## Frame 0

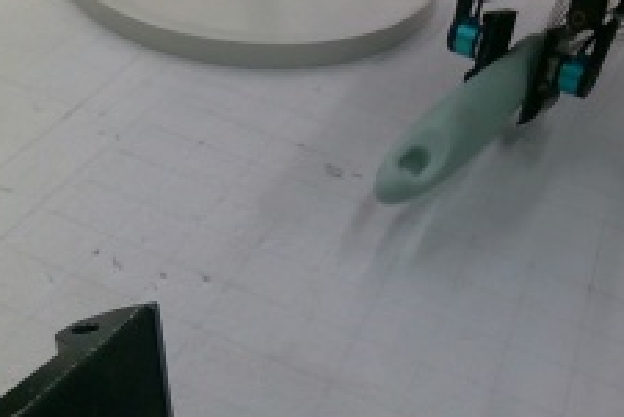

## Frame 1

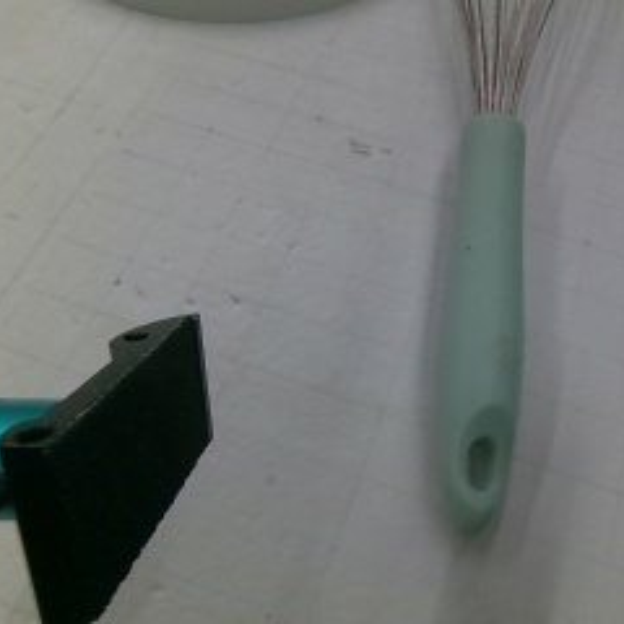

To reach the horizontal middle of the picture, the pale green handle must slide left.
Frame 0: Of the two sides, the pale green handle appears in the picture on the right.
